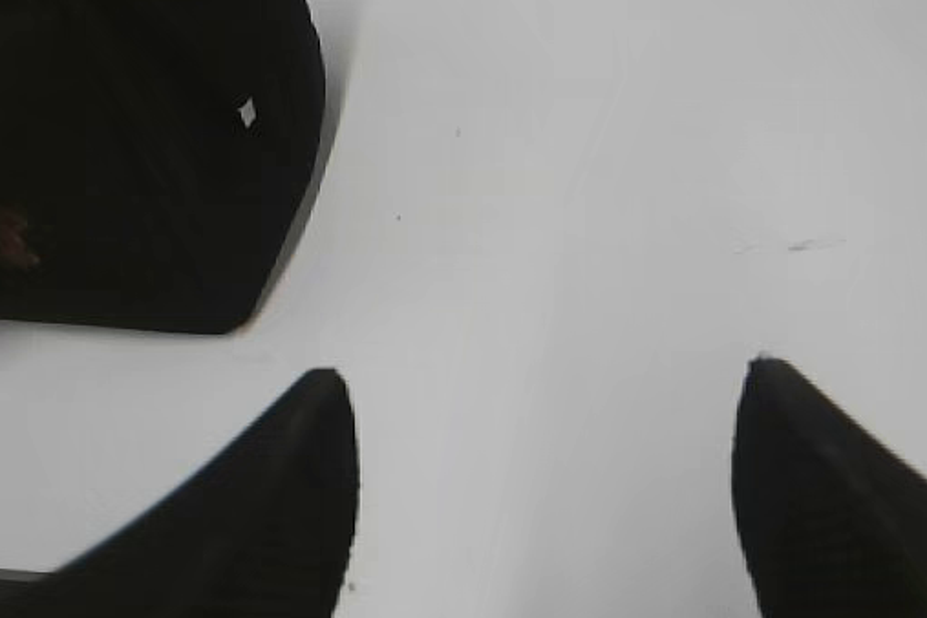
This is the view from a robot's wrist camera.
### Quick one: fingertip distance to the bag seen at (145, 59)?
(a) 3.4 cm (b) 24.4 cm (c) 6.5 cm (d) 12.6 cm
(b) 24.4 cm

